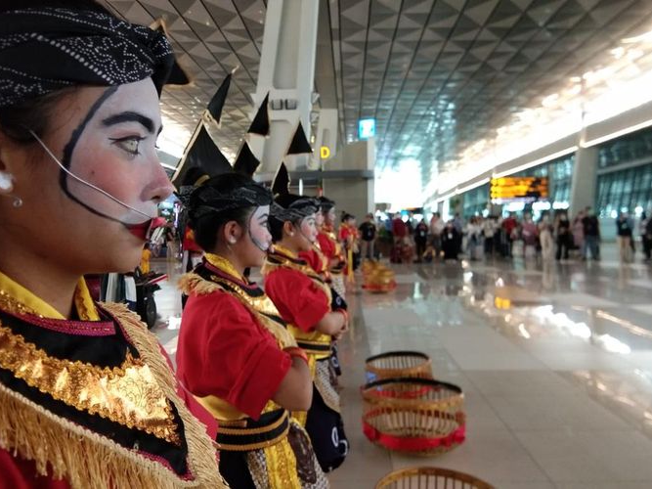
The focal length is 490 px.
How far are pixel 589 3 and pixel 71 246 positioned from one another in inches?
588

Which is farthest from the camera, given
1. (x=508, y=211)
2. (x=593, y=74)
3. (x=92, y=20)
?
(x=508, y=211)

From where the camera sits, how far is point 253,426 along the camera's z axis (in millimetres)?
1754

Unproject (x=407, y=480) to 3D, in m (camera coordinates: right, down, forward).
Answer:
(0.49, 1.44, 3.02)

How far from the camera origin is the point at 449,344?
6106 mm

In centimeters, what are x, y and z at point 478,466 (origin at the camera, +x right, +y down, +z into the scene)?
(98, 142, 319)

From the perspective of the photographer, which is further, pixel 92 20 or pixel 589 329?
pixel 589 329

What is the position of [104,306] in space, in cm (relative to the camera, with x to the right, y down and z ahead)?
(-47, 13, 103)

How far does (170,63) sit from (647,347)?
6.38 meters

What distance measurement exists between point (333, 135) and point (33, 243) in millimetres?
20973

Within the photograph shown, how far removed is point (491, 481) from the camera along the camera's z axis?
9.83ft

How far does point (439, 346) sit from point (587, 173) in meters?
21.3

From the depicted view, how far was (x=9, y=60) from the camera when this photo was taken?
69 cm

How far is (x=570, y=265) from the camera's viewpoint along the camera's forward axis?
51.0 ft

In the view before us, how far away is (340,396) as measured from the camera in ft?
14.6

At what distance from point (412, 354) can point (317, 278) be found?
174cm

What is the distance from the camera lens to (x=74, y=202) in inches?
29.8

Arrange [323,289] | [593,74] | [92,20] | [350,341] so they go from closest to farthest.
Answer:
[92,20]
[323,289]
[350,341]
[593,74]

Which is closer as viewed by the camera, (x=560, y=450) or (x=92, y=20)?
(x=92, y=20)

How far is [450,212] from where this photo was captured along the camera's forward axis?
52.3 meters

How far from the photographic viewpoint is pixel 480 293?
399 inches

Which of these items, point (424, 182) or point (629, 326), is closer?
point (629, 326)

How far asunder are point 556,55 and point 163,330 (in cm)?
1570
